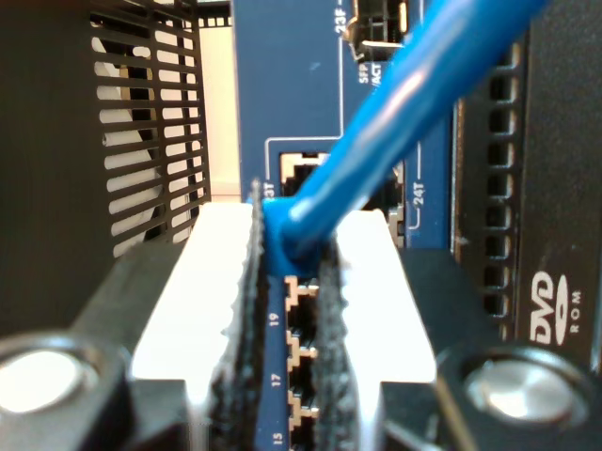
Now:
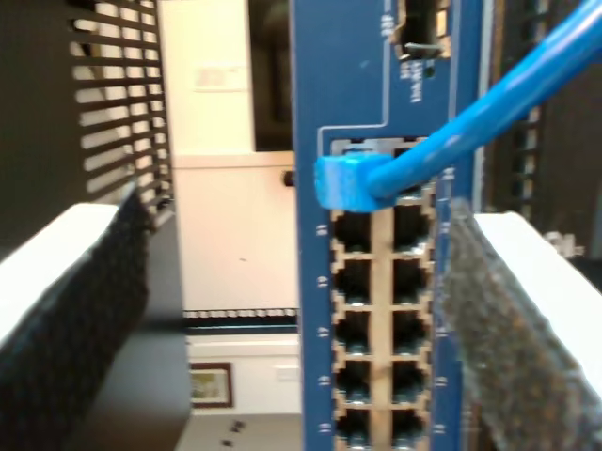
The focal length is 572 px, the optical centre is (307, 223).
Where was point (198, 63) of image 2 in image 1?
hidden
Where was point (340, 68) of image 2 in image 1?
[288, 71]
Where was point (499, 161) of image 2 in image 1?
[470, 181]
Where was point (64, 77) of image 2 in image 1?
[87, 97]
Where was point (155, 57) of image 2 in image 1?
[195, 81]
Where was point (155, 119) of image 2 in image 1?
[194, 142]
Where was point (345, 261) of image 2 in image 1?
[298, 296]
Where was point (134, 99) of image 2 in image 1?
[169, 121]
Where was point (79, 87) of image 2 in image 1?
[104, 107]
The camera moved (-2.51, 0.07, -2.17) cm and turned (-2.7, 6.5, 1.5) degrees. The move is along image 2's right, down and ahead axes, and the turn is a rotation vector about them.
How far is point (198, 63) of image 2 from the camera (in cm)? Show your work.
Same point in image 1: hidden, so can't triangulate
Estimated depth ~ 221.9 cm
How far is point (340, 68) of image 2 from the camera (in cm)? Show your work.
Same point in image 1: (288, 71)
Lens distortion: small
Corrected for the turn = (288, 71) rotated by (2.7, -6.5, -1.5) degrees = (217, 41)
Parallax in x = 217 - 340 = -123 px
Pixels from centre = 217 - 307 = -90 px
Depth = (focal length * move right - pixels from centre * move ahead) / parallax = (572 * (-2.51) - (-90) * (-2.17)) / (-123) = (-1435.72 - 195.3) / (-123) = -1631.02 / (-123) = 13.3 cm
